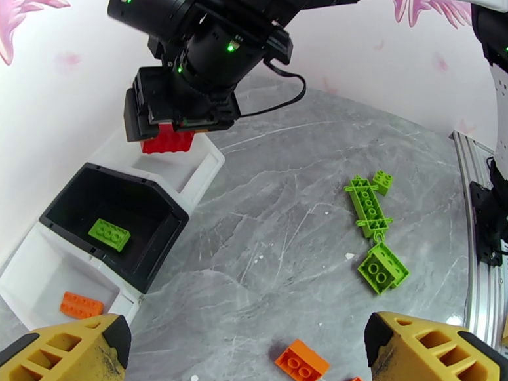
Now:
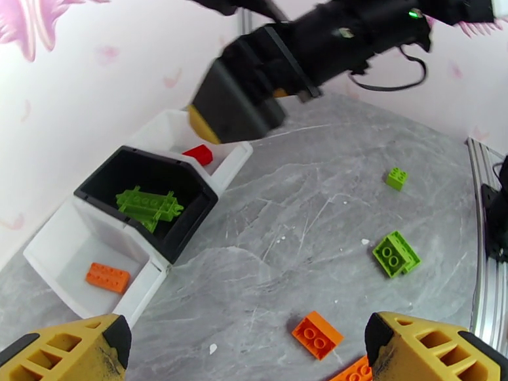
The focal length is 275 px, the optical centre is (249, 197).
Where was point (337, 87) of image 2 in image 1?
[314, 82]
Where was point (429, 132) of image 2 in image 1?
[413, 128]
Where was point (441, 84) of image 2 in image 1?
[425, 77]
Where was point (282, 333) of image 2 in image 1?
[264, 361]
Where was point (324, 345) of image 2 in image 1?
[310, 374]
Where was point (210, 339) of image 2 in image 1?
[190, 370]
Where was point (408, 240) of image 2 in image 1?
[395, 251]
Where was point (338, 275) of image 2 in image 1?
[322, 295]
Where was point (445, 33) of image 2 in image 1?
[431, 23]
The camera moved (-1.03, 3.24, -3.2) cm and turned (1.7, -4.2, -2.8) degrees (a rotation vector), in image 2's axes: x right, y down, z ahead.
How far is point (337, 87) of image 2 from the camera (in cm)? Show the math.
Match in image 1: (314, 82)
Lens distortion: too large to triangulate
Depth ≈ 72.2 cm
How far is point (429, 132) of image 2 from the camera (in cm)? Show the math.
Match in image 1: (413, 128)
Lens distortion: too large to triangulate
Depth ≈ 55.7 cm
